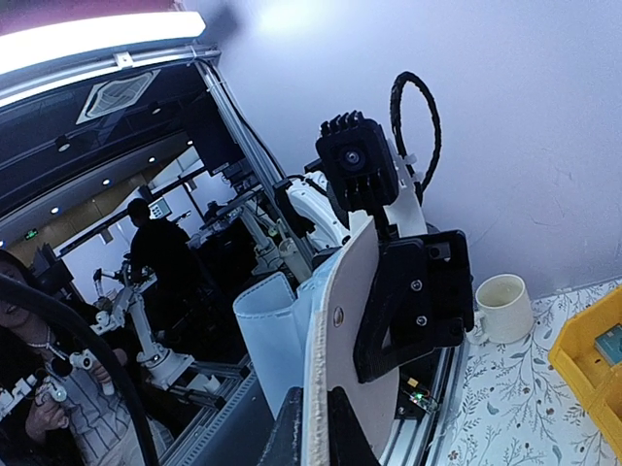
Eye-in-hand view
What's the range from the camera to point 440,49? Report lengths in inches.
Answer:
18.5
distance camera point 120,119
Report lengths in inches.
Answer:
150.8
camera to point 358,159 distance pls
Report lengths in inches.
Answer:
6.9
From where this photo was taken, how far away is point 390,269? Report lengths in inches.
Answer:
6.3
